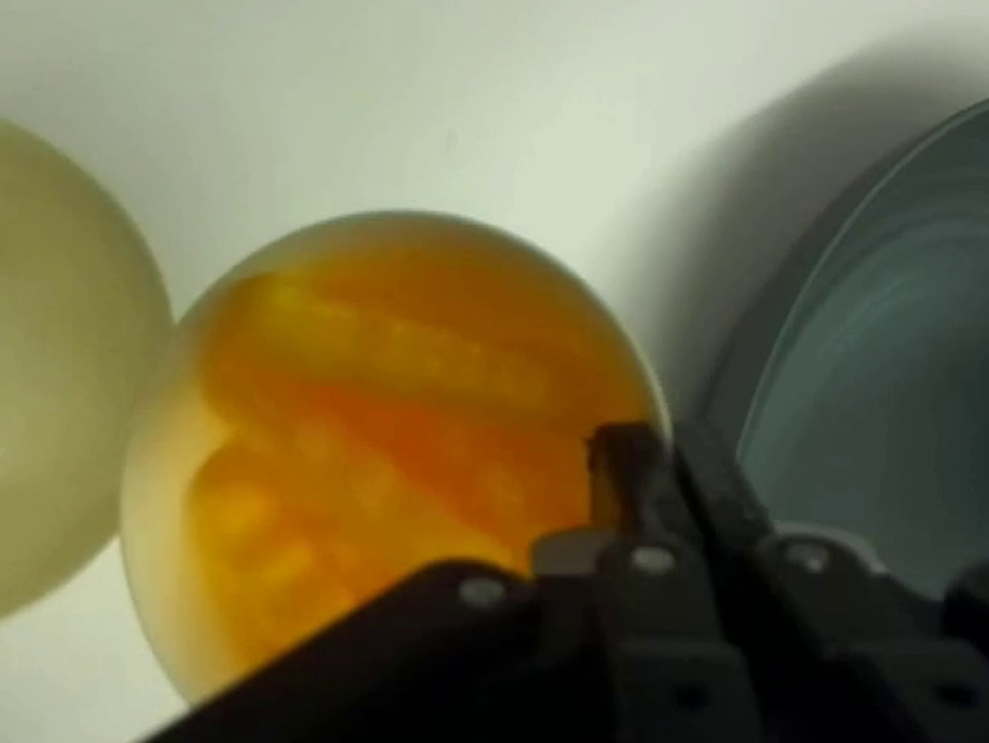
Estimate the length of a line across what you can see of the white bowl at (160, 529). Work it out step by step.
Physical span ≈ 7.4 cm
Edges: (123, 516), (615, 322)
Apparent span = √((615 - 123)² + (516 - 322)²) = 529 px
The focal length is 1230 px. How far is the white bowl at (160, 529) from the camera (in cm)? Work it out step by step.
Distance = focal length · physical span / apparent span = 1230 · 7.4 / 529 = 17.2 cm
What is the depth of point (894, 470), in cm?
35.8
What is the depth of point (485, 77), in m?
0.27
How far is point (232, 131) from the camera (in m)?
0.24
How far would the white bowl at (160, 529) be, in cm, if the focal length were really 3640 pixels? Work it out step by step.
Distance = focal length · physical span / apparent span = 3640 · 7.4 / 529 = 50.9 cm
